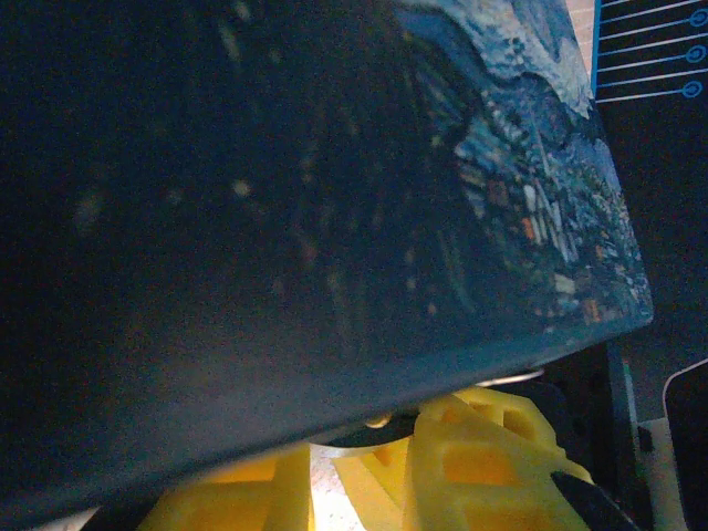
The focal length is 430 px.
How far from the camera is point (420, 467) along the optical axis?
6.8 cm

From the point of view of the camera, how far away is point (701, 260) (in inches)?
19.82

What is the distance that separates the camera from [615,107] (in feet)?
1.735

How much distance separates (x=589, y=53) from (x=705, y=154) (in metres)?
0.178

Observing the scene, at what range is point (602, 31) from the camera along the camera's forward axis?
52.3cm

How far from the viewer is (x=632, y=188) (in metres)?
0.534

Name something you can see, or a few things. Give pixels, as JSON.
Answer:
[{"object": "tin", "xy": [311, 199]}]

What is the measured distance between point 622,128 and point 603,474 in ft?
1.725

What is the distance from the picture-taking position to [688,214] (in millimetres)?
503

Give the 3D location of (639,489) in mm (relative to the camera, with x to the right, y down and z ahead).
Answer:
(90, 71, 134)

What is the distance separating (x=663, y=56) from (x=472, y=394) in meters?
0.558

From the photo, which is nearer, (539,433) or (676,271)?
(539,433)

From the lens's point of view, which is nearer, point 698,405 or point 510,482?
point 510,482

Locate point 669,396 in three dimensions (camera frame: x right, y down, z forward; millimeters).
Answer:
(90, 37, 121)

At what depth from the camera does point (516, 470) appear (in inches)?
2.44

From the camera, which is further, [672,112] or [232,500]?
[672,112]

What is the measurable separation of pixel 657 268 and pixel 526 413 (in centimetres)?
52.0

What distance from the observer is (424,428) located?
7.5 centimetres
